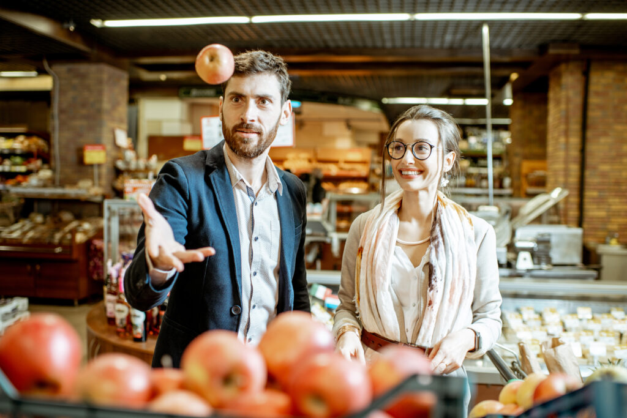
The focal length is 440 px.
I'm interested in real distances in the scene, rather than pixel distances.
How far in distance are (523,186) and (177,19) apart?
7.23 m

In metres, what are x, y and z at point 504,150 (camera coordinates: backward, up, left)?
(-10.66, 1.41, -4.63)

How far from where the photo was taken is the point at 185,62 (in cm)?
782

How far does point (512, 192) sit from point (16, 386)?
10.3 metres

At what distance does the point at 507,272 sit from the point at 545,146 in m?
7.06

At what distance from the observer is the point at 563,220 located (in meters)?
6.98

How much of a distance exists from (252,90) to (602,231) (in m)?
7.20

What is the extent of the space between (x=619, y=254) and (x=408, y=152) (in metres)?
6.19

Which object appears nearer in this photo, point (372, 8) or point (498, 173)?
point (372, 8)

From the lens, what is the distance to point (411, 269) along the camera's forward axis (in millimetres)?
1512

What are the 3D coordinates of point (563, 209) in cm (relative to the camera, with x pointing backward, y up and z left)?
(-696, -1, -396)

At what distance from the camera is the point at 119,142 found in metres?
7.40

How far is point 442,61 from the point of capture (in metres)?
7.21

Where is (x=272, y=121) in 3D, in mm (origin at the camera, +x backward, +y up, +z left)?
(-1397, 279, 130)

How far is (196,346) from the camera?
0.51m

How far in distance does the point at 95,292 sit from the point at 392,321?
236 inches

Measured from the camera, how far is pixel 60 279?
595cm

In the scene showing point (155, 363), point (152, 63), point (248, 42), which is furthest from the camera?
point (152, 63)

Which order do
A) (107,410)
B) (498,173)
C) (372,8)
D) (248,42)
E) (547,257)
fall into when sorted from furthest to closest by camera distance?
1. (498,173)
2. (248,42)
3. (372,8)
4. (547,257)
5. (107,410)

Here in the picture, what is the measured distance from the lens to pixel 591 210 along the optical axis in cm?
680

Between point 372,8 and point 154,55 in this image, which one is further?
point 154,55

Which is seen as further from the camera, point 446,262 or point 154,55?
point 154,55

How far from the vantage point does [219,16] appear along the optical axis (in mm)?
5547
